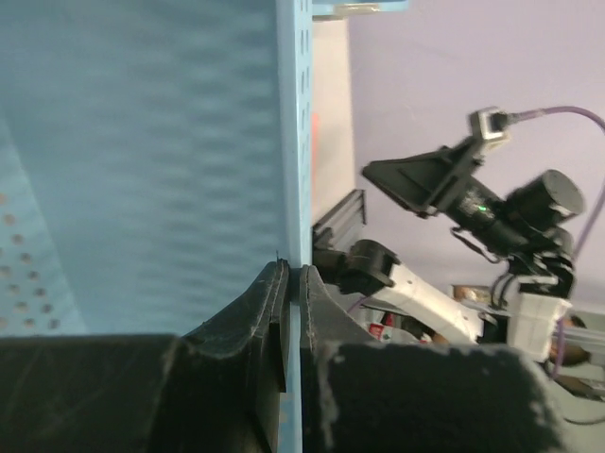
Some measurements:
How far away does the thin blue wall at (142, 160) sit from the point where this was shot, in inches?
Maybe 7.7 in.
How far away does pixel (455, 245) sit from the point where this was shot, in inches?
Maybe 34.8 in.
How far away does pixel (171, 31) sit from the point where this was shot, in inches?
Maybe 6.3 in.
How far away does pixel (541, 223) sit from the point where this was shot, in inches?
Maybe 15.6 in.
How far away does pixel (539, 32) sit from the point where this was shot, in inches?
Maybe 25.3 in.
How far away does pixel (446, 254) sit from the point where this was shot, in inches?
Maybe 35.5 in.
